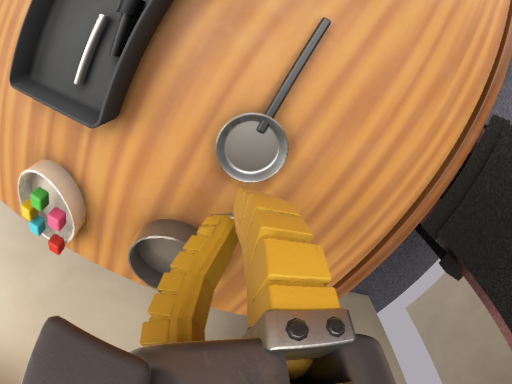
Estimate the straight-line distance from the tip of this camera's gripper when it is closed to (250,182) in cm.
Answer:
4.3

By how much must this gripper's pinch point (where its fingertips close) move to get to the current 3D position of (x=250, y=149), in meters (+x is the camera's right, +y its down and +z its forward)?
(0.004, -0.051, 0.029)

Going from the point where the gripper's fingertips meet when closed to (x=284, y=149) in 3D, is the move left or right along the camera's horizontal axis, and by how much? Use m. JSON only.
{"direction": "right", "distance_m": 0.031}

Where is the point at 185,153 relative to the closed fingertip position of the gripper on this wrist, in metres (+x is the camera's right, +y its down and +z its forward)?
(-0.050, -0.050, 0.033)

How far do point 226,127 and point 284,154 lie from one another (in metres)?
0.050

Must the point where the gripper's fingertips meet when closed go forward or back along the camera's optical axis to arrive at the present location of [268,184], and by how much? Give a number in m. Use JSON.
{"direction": "forward", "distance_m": 0.055}

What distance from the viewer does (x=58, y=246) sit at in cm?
16.1

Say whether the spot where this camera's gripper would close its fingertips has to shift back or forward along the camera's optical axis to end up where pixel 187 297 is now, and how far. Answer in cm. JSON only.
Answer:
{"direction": "back", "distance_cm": 5.4}

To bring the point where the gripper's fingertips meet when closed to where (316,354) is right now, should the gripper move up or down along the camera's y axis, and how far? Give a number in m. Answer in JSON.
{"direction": "down", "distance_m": 0.017}

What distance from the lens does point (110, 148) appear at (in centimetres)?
16.2

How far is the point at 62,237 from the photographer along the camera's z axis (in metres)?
0.183

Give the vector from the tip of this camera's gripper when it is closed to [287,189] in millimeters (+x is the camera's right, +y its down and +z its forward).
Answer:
(38, -20, 59)

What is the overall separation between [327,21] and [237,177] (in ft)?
0.478

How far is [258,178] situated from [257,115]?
0.168ft

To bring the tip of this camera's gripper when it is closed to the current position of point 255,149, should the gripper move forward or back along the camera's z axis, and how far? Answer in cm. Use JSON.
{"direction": "forward", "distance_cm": 3.0}

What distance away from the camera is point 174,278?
0.314 ft

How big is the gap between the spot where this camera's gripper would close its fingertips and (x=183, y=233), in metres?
0.082

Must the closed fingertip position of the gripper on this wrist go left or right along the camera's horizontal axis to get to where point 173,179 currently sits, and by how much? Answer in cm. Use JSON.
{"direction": "left", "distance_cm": 6.5}

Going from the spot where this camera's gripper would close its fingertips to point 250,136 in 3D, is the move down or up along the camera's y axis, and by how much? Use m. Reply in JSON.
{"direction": "up", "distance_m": 0.061}

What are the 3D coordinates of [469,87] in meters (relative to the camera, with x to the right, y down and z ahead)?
(0.263, -0.129, 0.149)
